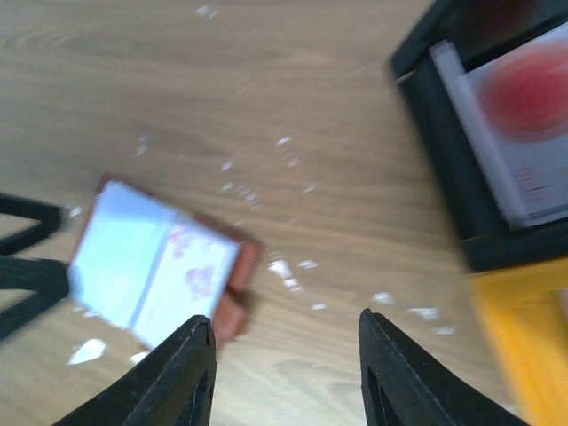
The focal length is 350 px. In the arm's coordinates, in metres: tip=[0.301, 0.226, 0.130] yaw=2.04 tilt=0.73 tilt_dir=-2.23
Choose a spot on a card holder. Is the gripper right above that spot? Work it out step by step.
Card holder: pixel (160, 266)
Where the gripper would land: (360, 304)
Gap right in the image: about -0.138 m
Gap up in the image: about 0.025 m
Image right, in the arm's axes = (cos(yaw), sin(yaw)) = (cos(2.04), sin(2.04)) = (-0.452, 0.892)
Image up, in the arm's axes = (-sin(yaw), cos(yaw)) = (-0.892, -0.452)
Move = gap right * image right + gap up * image up = -0.138 * (-0.452, 0.892) + 0.025 * (-0.892, -0.452) = (0.040, -0.134) m
Goal = tip + move = (0.301, 0.226) + (0.040, -0.134) = (0.341, 0.092) m
Distance to move = sqrt(0.040^2 + (-0.134)^2) = 0.140 m
Lined up (within 0.02 m)? 0.140 >= 0.02, so no
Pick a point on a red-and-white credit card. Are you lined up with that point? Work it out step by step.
Red-and-white credit card: pixel (524, 124)
Where the gripper would land: (360, 304)
Gap right in the image: about 0.093 m
Gap up in the image: about 0.093 m
Image right, in the arm's axes = (cos(yaw), sin(yaw)) = (cos(2.04), sin(2.04)) = (-0.452, 0.892)
Image up, in the arm's axes = (-sin(yaw), cos(yaw)) = (-0.892, -0.452)
Move = gap right * image right + gap up * image up = 0.093 * (-0.452, 0.892) + 0.093 * (-0.892, -0.452) = (-0.125, 0.041) m
Goal = tip + move = (0.301, 0.226) + (-0.125, 0.041) = (0.176, 0.267) m
Distance to move = sqrt((-0.125)^2 + 0.041^2) = 0.132 m
Lined up (within 0.02 m)? 0.132 >= 0.02, so no
